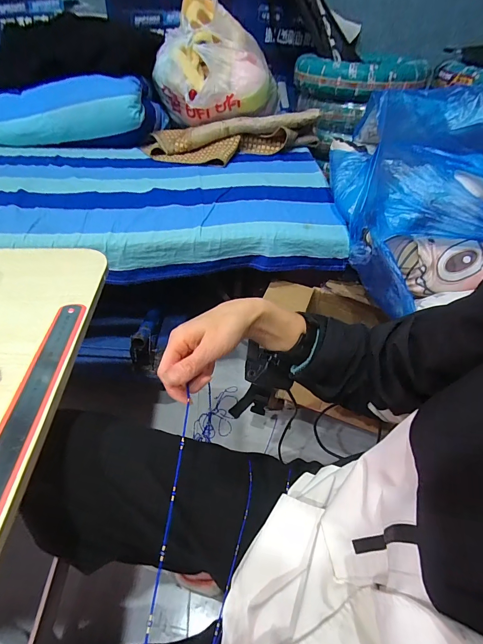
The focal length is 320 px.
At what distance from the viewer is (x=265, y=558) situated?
34.6 centimetres

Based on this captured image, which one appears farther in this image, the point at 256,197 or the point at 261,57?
the point at 261,57

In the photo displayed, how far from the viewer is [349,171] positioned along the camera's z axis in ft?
2.310

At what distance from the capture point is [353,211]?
66.7 cm

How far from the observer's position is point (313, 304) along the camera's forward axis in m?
0.739

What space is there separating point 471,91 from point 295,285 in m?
0.540

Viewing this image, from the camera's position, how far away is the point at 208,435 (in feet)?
2.649

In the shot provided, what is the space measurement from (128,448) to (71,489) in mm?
69

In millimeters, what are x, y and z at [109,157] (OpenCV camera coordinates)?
(-368, -452, 913)

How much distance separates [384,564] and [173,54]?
120.1 centimetres

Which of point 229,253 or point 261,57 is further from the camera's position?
point 261,57

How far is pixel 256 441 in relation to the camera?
2.660ft

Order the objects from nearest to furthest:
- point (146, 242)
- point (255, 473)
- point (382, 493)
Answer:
point (382, 493) < point (255, 473) < point (146, 242)

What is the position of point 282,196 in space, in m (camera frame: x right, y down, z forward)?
(0.091, -0.280, 0.746)

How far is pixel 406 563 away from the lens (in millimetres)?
190

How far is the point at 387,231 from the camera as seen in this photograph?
58.4 centimetres

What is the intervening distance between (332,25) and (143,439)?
1.344 meters

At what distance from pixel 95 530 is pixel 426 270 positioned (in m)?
0.633

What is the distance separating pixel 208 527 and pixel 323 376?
0.750 ft

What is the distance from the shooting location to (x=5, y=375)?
325 mm

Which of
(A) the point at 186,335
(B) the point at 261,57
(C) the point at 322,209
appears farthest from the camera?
(B) the point at 261,57

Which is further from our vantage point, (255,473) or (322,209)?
(322,209)

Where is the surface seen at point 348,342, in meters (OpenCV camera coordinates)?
(0.123, 0.025, 0.368)
